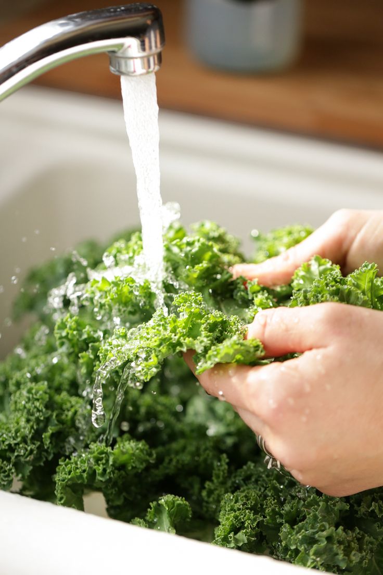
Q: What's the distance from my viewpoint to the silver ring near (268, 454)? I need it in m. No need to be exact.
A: 0.45 meters
